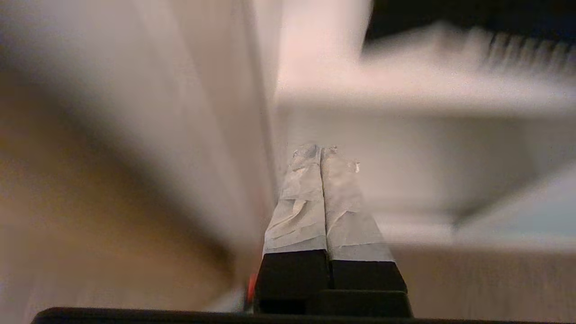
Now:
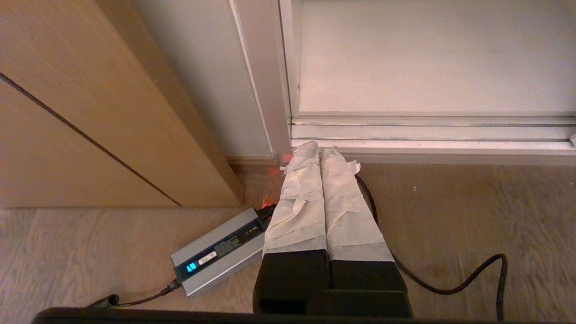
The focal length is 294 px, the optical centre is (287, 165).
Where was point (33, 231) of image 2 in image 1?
out of view
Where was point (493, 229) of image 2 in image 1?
out of view
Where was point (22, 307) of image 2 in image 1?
out of view
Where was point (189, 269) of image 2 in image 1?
out of view
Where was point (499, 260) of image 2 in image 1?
out of view
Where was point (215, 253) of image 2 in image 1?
out of view
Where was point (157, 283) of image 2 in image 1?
out of view
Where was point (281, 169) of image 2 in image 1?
hidden
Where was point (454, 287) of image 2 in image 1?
out of view
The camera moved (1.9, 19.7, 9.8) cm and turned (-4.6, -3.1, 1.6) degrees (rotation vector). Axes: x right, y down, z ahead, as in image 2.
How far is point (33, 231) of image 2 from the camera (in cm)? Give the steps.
In image 1: out of view, so can't triangulate
Depth by eye ≈ 68.5 cm
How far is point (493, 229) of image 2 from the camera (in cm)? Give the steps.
In image 1: out of view, so can't triangulate
Depth by eye ≈ 65.2 cm
